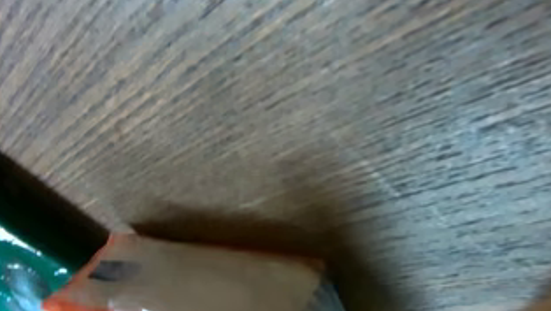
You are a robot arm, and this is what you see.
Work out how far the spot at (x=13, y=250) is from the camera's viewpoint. Roughly 141 millimetres
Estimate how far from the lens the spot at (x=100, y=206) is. Roughly 130 millimetres
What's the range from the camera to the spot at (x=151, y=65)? Roughly 86 millimetres
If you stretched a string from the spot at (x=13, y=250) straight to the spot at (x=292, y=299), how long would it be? Roughly 82 millimetres
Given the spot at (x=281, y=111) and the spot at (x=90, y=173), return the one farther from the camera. The spot at (x=90, y=173)
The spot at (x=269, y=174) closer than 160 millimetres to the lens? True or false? True
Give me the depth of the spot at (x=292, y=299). Roughly 91 millimetres
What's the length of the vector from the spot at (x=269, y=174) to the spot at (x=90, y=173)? Roughly 47 millimetres
